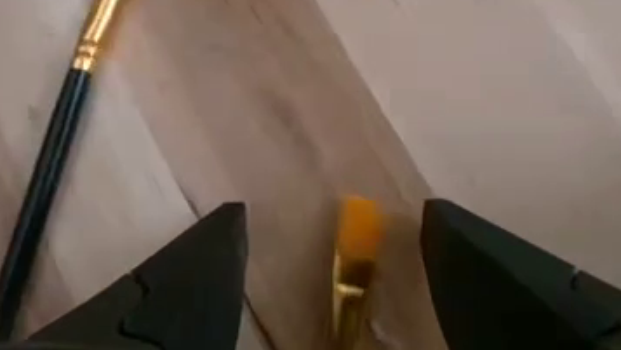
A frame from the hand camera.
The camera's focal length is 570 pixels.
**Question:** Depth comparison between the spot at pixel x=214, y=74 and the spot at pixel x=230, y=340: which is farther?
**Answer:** spot at pixel x=214, y=74

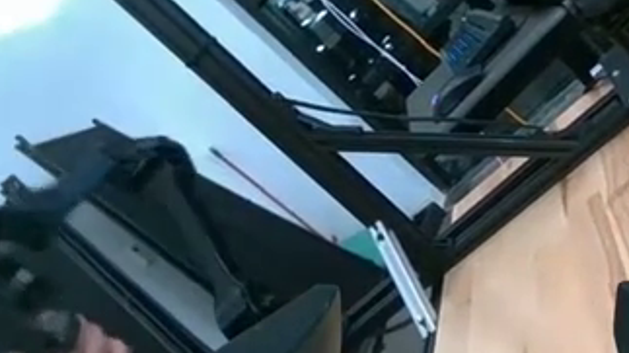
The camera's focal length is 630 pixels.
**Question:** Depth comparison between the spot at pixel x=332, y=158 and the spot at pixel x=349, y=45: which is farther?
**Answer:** spot at pixel x=349, y=45

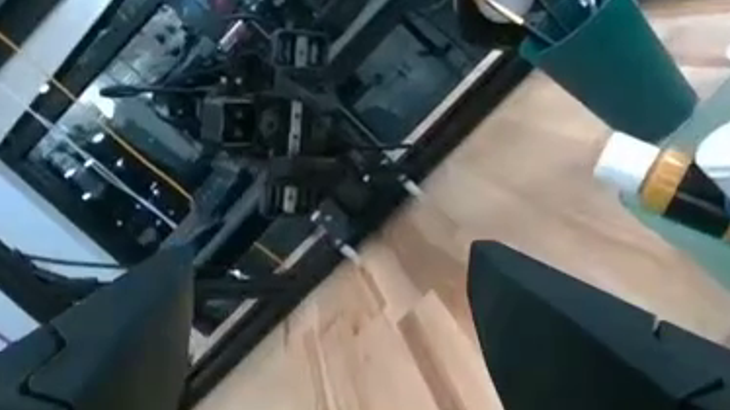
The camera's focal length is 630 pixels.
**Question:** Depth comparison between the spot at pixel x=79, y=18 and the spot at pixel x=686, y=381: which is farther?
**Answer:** spot at pixel x=79, y=18

